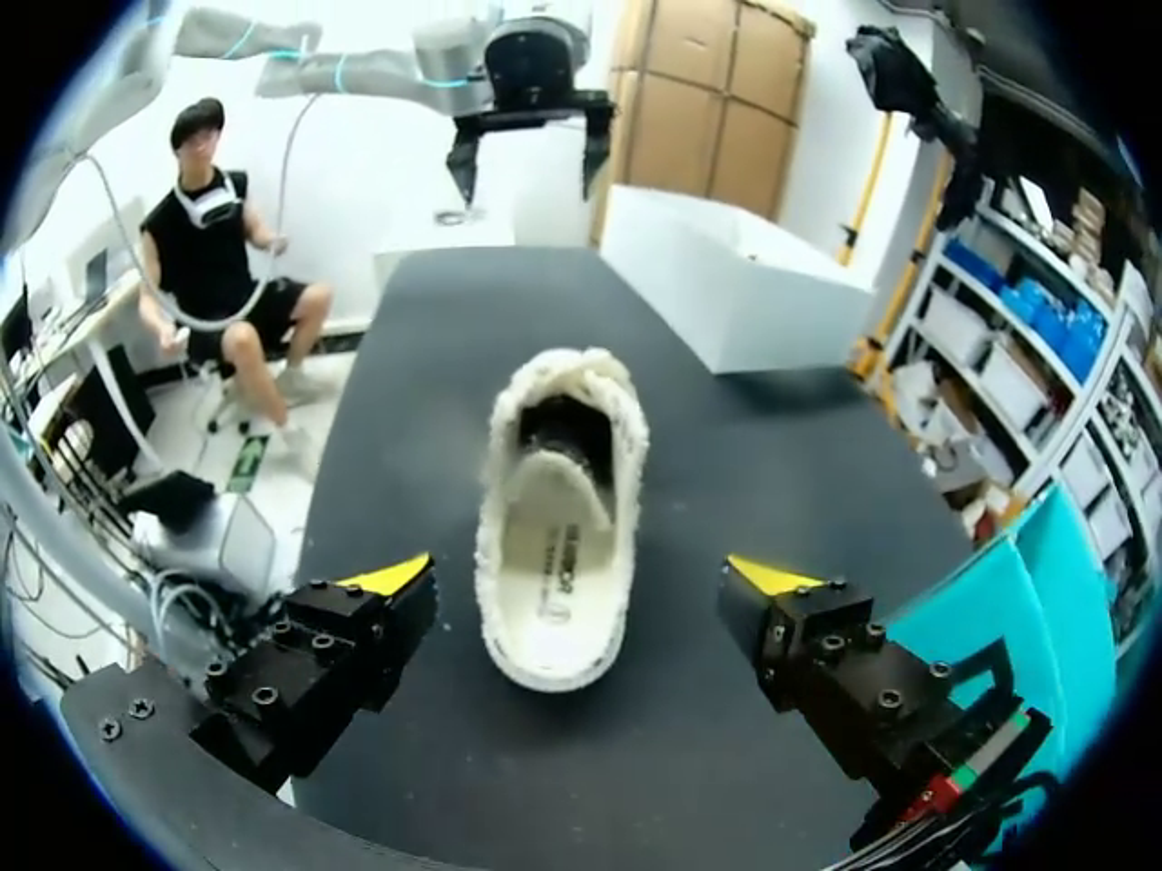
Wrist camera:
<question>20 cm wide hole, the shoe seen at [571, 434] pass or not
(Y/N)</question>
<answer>Y</answer>
